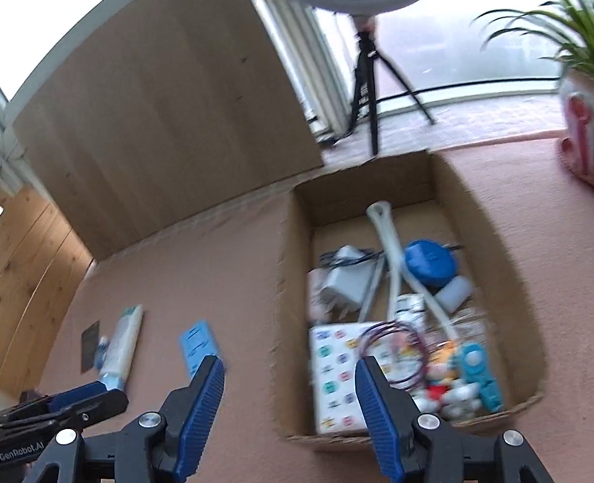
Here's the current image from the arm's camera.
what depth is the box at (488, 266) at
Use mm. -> 203 mm, roughly.
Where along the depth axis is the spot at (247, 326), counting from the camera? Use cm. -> Maybe 29.7 cm.
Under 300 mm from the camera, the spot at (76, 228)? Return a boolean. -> false
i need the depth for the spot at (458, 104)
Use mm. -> The camera is 492 mm from the spot at (458, 104).
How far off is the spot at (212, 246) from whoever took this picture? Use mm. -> Approximately 425 mm.
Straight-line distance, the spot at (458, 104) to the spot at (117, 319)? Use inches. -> I'd say 28.6 in.
